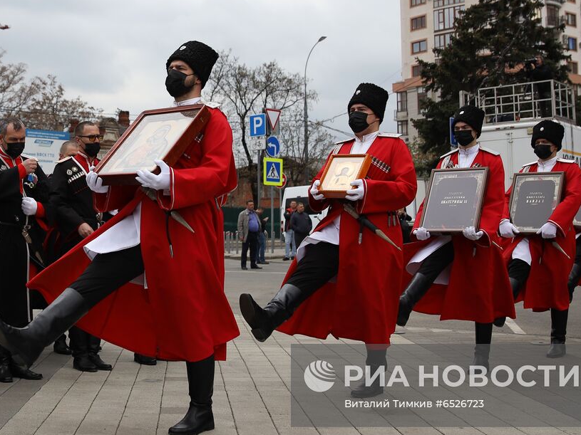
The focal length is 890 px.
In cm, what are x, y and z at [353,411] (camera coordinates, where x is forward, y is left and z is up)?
(613, -43, -132)

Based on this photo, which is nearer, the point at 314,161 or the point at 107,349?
the point at 107,349

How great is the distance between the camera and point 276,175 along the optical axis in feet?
107

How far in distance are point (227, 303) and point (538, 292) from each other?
440 centimetres

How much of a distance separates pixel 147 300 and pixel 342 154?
2.09 meters

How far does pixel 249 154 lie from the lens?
2535 inches

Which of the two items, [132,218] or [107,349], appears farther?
[107,349]

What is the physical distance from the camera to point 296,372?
25.7ft

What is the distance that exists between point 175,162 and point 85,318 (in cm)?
116

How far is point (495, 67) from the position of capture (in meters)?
42.3

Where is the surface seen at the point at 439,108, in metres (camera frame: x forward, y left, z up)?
(41.55, -6.96, 5.09)

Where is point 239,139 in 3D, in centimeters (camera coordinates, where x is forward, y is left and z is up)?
(6327, 364, 552)

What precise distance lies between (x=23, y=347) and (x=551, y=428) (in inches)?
127

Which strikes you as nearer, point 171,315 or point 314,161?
point 171,315

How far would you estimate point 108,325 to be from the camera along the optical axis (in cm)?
547

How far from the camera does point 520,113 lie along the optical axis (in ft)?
84.3

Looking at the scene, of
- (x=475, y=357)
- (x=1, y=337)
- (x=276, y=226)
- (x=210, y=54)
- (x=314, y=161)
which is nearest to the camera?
(x=1, y=337)

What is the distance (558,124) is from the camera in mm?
9005

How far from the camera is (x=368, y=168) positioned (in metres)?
6.51

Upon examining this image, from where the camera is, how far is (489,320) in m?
7.56

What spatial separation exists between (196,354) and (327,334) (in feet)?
5.63

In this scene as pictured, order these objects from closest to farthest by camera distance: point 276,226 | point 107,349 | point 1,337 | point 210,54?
1. point 1,337
2. point 210,54
3. point 107,349
4. point 276,226

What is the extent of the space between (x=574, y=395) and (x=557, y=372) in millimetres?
1128
